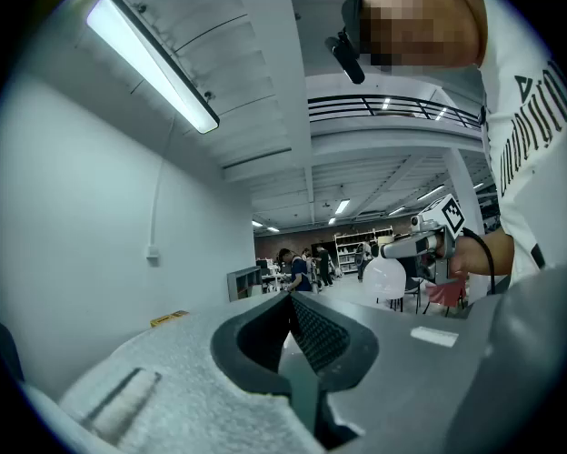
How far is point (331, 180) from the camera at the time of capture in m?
2.69

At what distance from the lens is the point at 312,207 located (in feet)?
12.27

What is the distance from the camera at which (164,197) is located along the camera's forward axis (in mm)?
983

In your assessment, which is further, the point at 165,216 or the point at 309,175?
the point at 309,175

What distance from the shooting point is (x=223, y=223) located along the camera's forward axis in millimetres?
1872

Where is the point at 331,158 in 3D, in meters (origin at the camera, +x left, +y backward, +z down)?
(-0.603, -1.578, -0.866)

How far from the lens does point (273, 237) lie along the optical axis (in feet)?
16.84

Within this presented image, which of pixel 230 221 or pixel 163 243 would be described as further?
pixel 230 221

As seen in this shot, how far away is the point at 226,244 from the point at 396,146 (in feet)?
8.52

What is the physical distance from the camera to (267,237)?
5.18 meters

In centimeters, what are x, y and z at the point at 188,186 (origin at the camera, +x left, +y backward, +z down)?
(102.5, -128.0, -43.1)

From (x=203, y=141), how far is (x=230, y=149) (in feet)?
1.14

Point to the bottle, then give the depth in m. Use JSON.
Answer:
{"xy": [387, 278], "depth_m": 0.190}

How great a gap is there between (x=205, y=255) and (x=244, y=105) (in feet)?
5.27

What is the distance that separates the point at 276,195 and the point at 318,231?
2.32 metres

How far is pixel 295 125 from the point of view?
1.09 metres

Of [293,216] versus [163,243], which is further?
[293,216]

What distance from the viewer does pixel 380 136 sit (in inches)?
51.62
